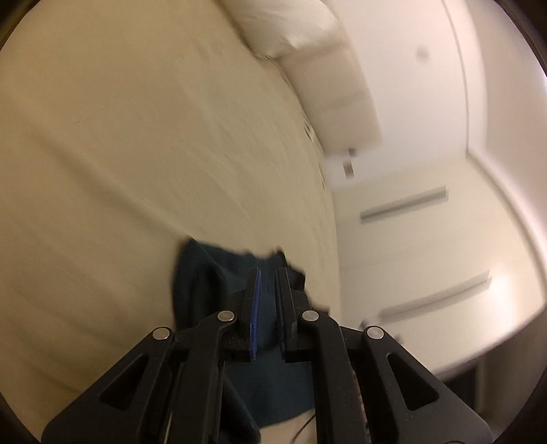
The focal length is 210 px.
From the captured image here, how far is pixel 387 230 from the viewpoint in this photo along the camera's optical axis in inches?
69.92

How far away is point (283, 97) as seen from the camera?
101.7cm

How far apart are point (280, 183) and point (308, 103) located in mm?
1241

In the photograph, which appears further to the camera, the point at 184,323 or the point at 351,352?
the point at 184,323

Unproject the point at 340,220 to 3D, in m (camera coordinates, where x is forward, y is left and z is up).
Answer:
(2.087, -0.763, 0.009)

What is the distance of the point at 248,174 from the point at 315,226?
0.473m

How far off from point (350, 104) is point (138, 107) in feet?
5.672

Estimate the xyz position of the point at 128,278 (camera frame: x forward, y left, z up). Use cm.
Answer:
(14.6, 11.6, -4.8)

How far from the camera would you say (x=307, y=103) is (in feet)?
4.799

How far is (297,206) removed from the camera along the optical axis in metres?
0.668

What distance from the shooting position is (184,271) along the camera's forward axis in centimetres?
18.8

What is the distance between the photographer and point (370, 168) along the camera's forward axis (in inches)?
81.58

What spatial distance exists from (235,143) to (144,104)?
0.214m

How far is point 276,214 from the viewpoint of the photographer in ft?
1.592

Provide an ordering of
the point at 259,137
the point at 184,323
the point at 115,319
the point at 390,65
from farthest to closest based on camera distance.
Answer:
1. the point at 390,65
2. the point at 259,137
3. the point at 184,323
4. the point at 115,319

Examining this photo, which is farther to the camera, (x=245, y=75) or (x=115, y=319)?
(x=245, y=75)

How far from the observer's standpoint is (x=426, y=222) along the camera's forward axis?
160.7 cm

